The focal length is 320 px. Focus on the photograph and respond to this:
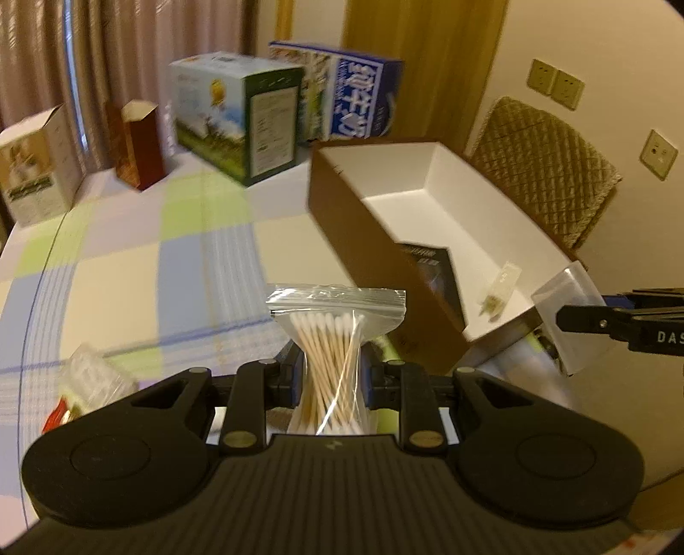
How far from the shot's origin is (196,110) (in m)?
0.50

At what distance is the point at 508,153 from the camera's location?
28.77 inches

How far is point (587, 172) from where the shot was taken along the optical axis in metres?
0.54

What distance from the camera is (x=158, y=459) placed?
0.05 meters

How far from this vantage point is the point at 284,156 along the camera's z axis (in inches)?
21.69

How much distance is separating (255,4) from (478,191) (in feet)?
4.01

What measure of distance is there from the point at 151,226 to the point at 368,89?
16.87 inches

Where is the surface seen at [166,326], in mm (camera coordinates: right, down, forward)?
(-194, 63, 329)

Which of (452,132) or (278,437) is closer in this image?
(278,437)

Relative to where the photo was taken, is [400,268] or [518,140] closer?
[400,268]

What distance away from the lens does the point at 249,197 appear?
1.671ft

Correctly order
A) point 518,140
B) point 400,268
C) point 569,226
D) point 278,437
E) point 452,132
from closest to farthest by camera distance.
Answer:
point 278,437
point 400,268
point 569,226
point 518,140
point 452,132

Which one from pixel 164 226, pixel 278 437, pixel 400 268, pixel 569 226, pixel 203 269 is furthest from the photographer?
pixel 569 226

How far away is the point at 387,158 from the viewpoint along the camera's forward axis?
491 mm

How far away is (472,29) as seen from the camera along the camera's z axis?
61.1cm

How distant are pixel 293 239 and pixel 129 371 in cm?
28.1

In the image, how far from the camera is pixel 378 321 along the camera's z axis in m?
0.15

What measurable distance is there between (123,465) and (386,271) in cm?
29.5

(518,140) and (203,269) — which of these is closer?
(203,269)

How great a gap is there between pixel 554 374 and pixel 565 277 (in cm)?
22.0

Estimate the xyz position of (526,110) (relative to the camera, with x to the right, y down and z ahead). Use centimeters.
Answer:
(50.4, -42.3, 64.7)

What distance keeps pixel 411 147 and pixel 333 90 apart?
189 mm

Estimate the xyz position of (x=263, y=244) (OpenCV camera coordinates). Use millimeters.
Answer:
(-100, -39, 438)
